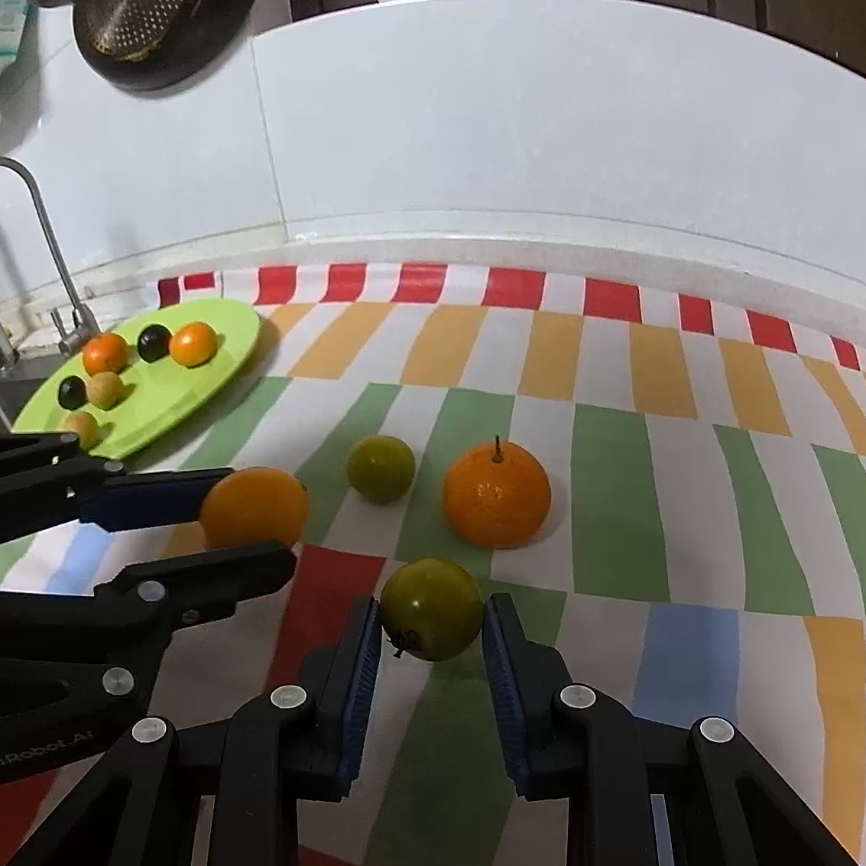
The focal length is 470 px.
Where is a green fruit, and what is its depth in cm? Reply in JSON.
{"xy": [430, 598], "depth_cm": 11.3}
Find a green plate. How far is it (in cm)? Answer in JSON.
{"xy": [167, 392], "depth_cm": 28.3}
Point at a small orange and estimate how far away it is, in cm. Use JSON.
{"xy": [192, 343], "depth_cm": 28.7}
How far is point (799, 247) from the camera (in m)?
0.26
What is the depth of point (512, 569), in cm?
17.6
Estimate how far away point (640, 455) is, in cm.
21.2
